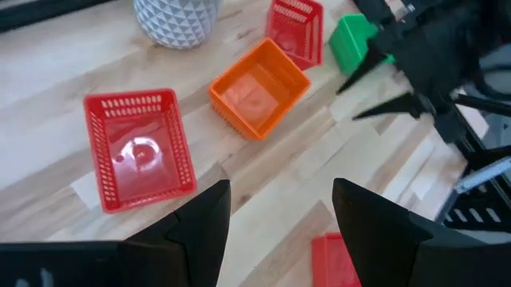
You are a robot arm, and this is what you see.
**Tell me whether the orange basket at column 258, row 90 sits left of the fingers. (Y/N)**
Y.

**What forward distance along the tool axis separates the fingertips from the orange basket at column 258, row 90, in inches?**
Approx. 15.6 in.

